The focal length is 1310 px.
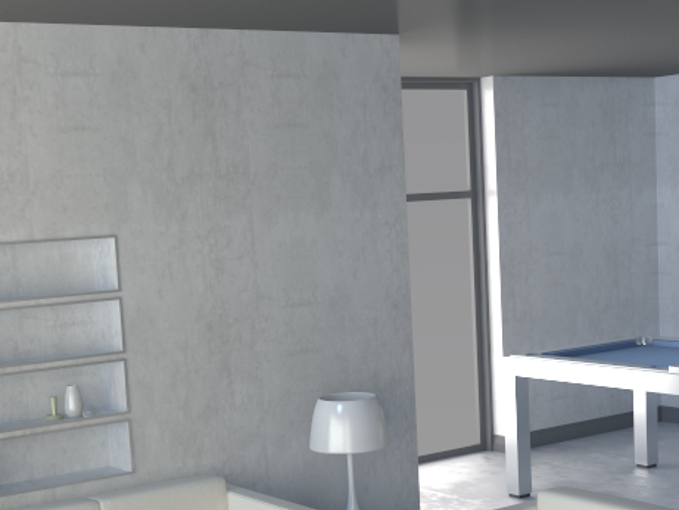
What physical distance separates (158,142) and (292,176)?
0.67 m

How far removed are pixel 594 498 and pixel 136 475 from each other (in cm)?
191

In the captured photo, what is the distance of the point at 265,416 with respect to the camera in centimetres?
573

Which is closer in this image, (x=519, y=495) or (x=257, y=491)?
(x=257, y=491)

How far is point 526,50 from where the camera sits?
7176 millimetres

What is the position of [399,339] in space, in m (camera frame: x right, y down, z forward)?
(0.28, 0.40, 6.16)

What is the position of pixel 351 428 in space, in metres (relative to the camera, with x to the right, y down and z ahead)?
(0.05, 0.72, 5.41)

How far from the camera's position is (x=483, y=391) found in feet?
29.1

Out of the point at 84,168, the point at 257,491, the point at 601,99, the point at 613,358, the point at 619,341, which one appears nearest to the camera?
the point at 84,168

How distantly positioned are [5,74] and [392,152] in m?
1.87

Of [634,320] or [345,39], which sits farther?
[634,320]

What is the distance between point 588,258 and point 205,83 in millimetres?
4358

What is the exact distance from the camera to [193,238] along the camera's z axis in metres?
5.52

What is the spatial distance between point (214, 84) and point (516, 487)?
316 cm

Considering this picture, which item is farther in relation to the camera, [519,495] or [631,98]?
[631,98]

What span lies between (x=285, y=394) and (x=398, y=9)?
5.67ft

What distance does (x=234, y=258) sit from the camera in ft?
18.5

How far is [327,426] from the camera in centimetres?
544

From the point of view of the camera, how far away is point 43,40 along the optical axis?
16.9ft

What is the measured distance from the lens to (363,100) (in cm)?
602

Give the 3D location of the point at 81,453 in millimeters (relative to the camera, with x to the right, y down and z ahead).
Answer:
(-1088, 835, 5455)

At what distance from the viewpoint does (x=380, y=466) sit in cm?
610

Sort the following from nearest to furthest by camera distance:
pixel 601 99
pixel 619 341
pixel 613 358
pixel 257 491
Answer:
pixel 257 491, pixel 613 358, pixel 619 341, pixel 601 99
